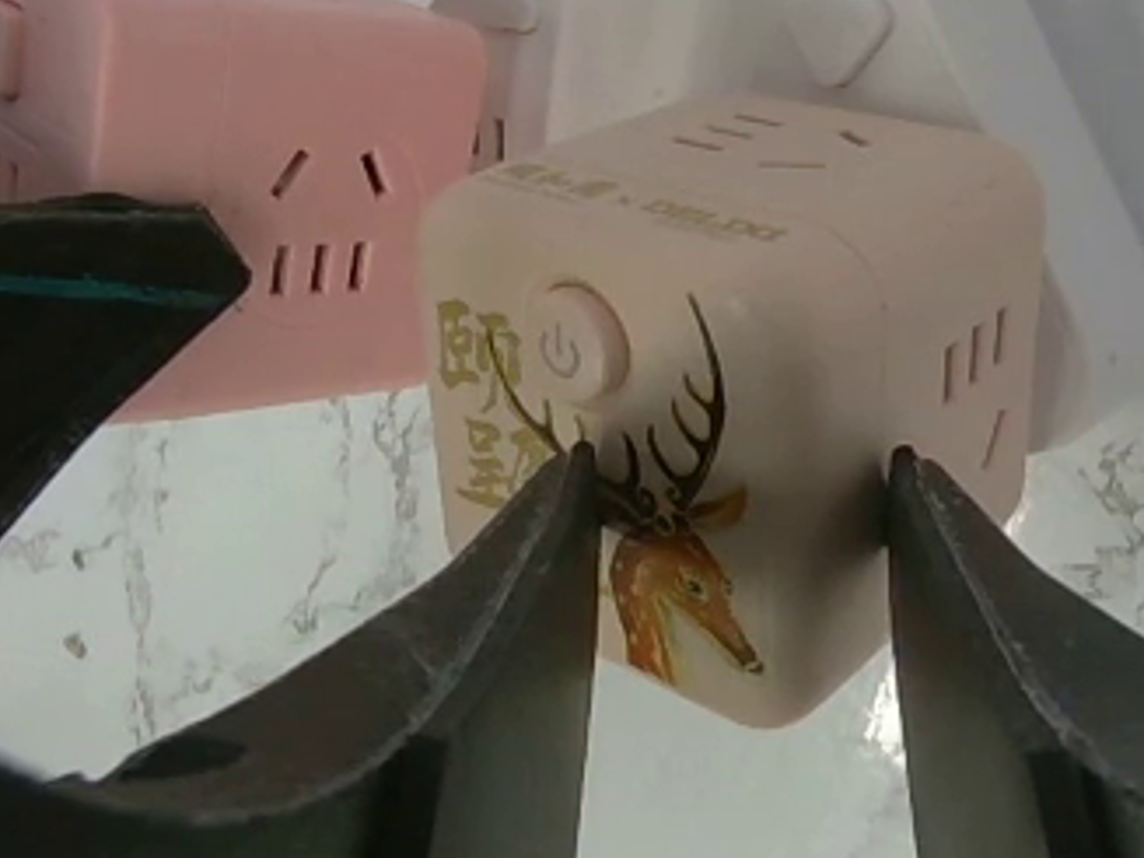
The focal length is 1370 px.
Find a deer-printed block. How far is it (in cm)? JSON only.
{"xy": [750, 295], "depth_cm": 13.2}
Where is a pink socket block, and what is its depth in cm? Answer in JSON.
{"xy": [260, 89], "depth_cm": 18.0}
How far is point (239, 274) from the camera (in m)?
0.18
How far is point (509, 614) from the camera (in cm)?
10.0
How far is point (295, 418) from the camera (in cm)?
32.5
